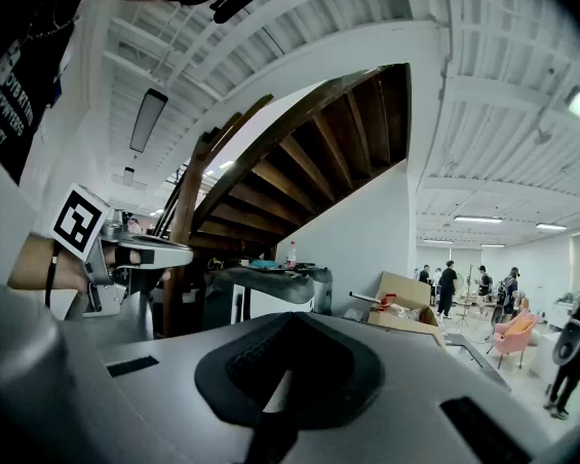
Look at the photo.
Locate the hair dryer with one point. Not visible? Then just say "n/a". n/a
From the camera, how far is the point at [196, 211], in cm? 134
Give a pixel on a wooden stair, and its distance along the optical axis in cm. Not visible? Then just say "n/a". [311, 144], 117 cm
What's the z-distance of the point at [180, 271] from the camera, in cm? 125
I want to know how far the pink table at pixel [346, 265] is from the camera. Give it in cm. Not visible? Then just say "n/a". n/a
